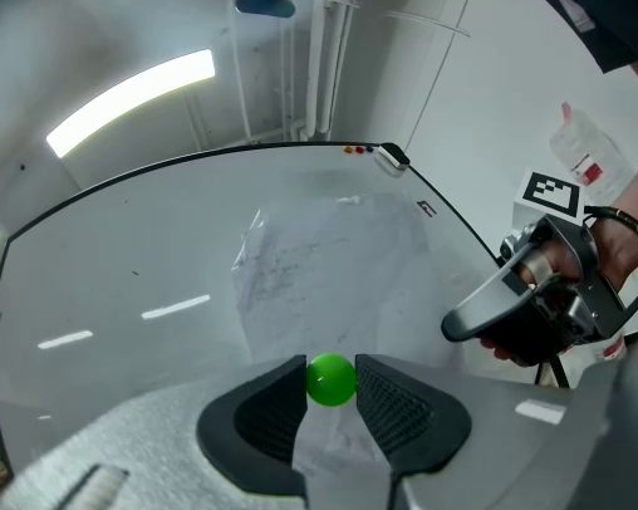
<question>What's farther from the viewpoint: the green magnet @ <332, 379> or the paper @ <307, 273>?</question>
<answer>the paper</answer>
<question>From the camera, how far is point <482, 333> (centimetres)?</question>
<answer>12 cm</answer>
<question>Guess how far point <224, 334> is from the lens. Use centimetres.</question>
<answer>21 cm</answer>
<question>What distance is point <363, 117> from the camera at (centimetres)?</question>
<answer>189 cm</answer>
<question>What is the depth value of point <279, 123> (centimetres)?</question>
<answer>218 cm</answer>
